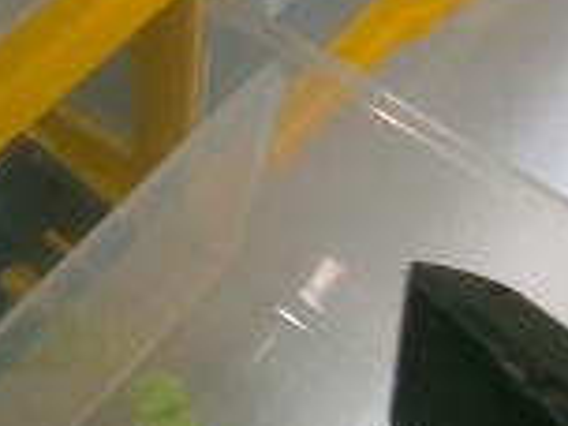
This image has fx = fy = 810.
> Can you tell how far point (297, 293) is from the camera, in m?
0.233 metres.
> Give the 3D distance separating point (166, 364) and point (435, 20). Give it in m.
0.144 metres.
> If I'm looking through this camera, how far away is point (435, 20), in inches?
11.1 inches.
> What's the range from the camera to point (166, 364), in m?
0.213 metres.
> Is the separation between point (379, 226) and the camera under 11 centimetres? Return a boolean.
False
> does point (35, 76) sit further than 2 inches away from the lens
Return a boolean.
True
